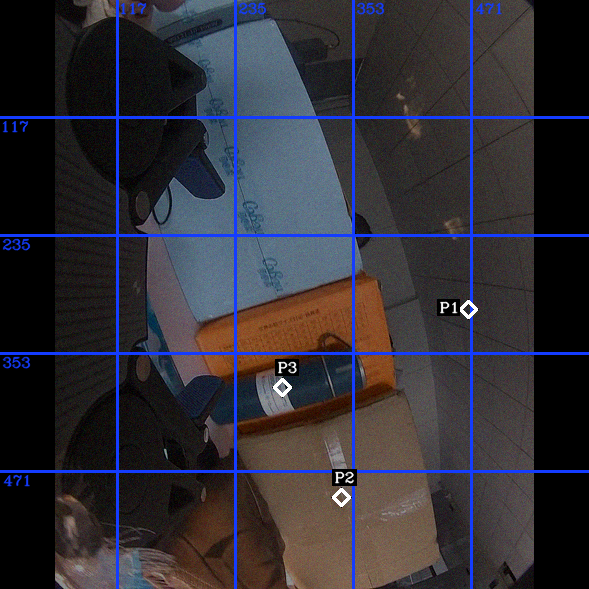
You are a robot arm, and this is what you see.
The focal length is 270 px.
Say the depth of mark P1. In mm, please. 2651 millimeters.
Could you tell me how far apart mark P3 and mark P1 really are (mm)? 3093 millimeters.
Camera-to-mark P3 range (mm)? 355 millimeters.
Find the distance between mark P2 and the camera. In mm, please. 335 millimeters.
